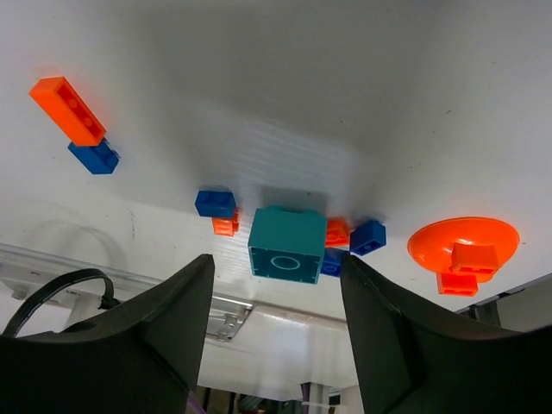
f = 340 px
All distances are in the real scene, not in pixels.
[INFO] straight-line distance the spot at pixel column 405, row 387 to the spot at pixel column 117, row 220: 166 mm
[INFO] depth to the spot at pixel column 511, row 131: 103 mm
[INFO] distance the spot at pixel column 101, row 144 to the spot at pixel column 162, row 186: 31 mm
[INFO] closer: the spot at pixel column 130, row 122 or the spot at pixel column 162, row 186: the spot at pixel column 130, row 122
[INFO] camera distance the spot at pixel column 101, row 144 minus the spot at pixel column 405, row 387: 59 mm
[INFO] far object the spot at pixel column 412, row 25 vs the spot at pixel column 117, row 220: the spot at pixel column 117, row 220
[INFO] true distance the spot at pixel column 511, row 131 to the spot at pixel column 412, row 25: 49 mm
